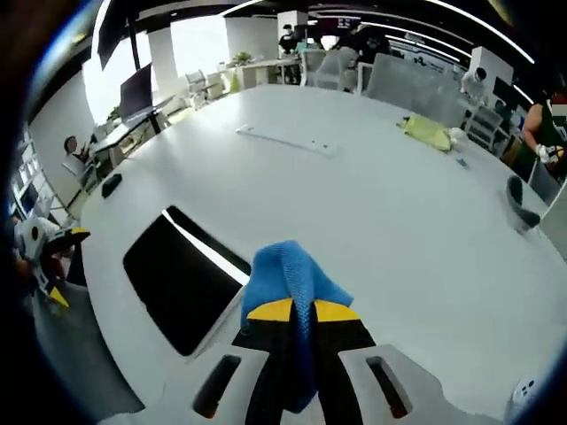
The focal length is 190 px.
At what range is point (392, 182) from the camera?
12.79 inches

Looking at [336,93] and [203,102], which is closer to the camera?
[336,93]

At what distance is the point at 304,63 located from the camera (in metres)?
1.530

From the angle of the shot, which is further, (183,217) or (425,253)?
(183,217)

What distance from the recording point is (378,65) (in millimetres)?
626

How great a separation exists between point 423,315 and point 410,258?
0.085m

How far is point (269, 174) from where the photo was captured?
346 mm

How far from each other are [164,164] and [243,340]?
1.750ft

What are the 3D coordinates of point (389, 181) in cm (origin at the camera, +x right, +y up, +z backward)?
(18.2, 7.0, -32.8)

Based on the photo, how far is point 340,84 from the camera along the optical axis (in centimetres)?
158.1

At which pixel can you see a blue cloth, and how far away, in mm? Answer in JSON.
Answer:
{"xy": [288, 279], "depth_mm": 117}

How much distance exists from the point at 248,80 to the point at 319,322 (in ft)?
14.326

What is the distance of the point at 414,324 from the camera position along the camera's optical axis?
168mm

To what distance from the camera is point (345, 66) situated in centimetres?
147.5

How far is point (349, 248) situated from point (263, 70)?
459.9 centimetres

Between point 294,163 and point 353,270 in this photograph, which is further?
point 294,163

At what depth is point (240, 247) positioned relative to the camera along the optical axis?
25.0 centimetres

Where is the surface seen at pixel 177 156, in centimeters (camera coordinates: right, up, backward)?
(-33.3, 17.1, -43.3)
